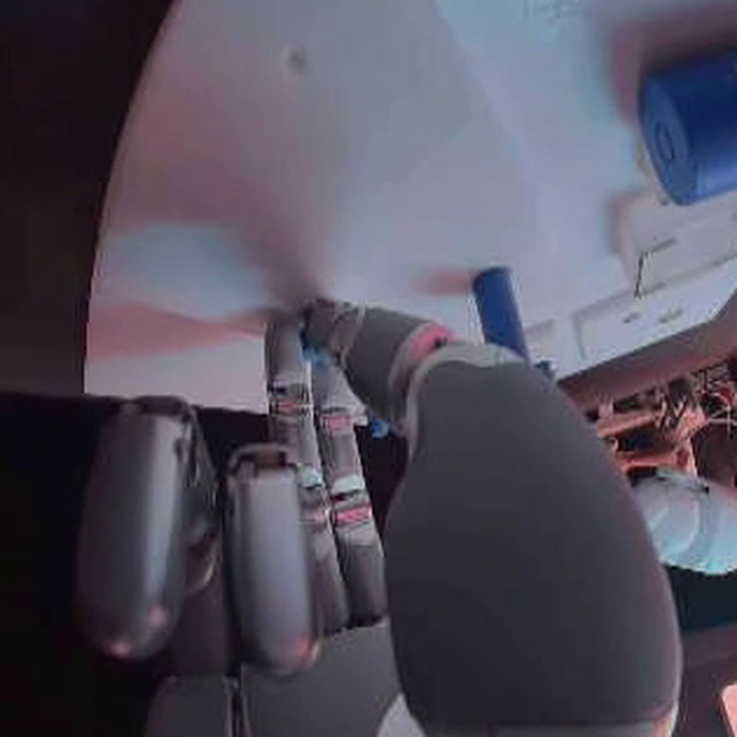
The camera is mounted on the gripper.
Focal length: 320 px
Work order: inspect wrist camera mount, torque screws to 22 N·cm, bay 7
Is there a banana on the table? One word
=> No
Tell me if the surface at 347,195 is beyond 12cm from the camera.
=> no
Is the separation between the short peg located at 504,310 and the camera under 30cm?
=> yes
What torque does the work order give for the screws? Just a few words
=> 22 N·cm
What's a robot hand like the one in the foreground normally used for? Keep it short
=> Gripping and handling objects
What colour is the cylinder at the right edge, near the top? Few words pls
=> Blue
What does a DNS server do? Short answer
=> Translates domain names to IP addresses
